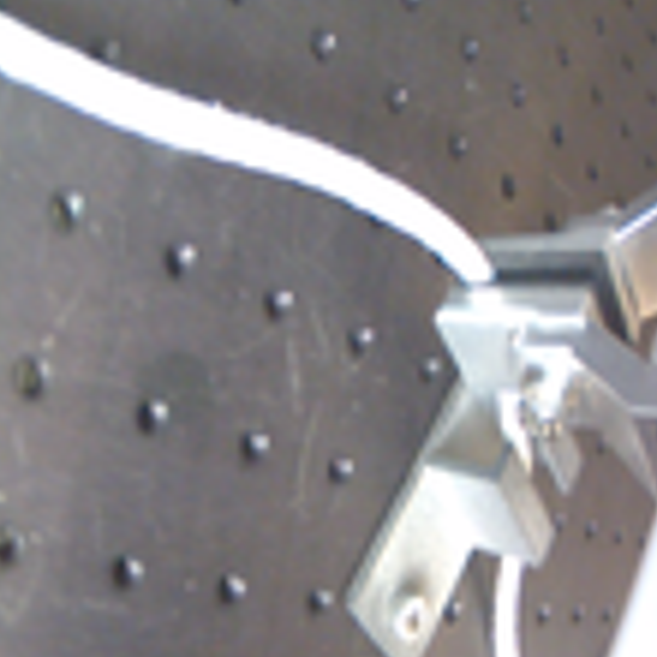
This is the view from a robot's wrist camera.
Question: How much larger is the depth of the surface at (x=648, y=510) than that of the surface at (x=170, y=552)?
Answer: About 12.8 centimetres further away.

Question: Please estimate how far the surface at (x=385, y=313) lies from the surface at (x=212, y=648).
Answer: It's about 7.4 centimetres.

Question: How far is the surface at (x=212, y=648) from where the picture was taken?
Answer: Roughly 12.9 centimetres.

